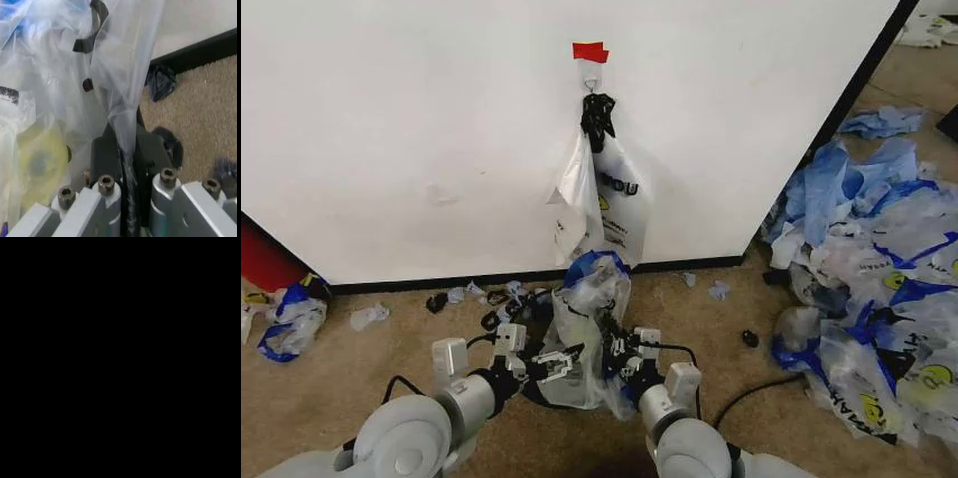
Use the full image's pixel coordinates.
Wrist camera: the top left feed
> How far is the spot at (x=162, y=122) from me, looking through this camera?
About 45.0 cm.
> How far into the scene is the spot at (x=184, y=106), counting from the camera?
About 45.0 cm.
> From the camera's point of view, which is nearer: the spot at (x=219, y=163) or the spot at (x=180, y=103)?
The spot at (x=219, y=163).
